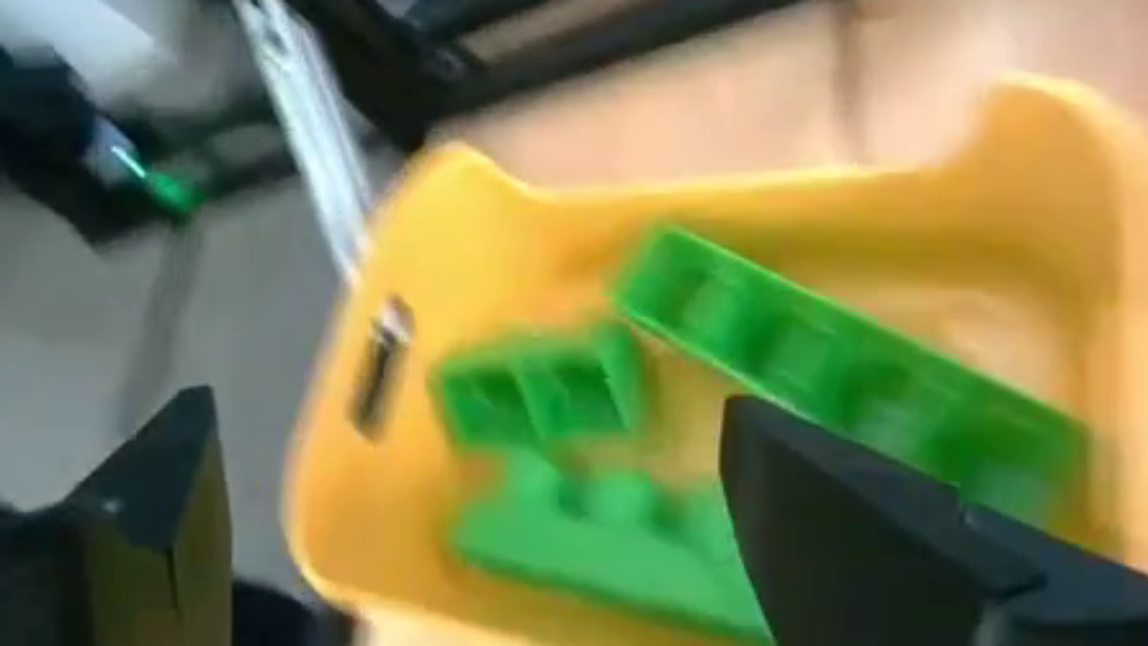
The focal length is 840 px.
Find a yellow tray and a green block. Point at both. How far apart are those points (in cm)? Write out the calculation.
Yellow tray: pixel (1007, 248), depth: about 21.6 cm
Green block: pixel (817, 359), depth: about 20.8 cm
Difference in the image plane: about 6.0 cm
Depth difference = 21.6 - 20.8 = 0.8 cm
Straight-line distance = sqrt(difference in the image plane^2 + depth difference^2) = sqrt(6.0^2 + 0.8^2) = 6.1 cm
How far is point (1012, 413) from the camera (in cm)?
18.2
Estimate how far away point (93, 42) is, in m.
2.67
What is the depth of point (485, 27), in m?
0.39
